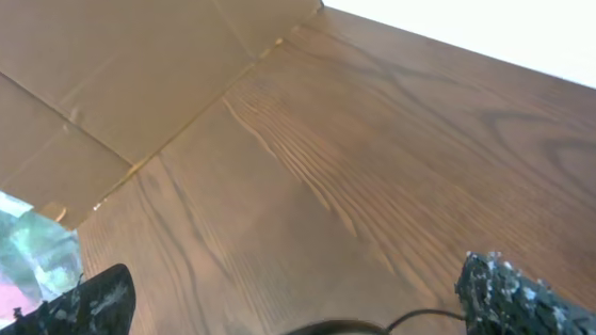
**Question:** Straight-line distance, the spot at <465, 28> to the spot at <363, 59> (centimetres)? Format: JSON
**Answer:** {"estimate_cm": 18.5}

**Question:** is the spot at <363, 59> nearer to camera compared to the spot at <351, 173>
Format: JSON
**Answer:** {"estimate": false}

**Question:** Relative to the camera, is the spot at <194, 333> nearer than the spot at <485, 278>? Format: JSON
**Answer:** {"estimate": false}

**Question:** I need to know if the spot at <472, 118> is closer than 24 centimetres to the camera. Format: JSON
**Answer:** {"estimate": false}

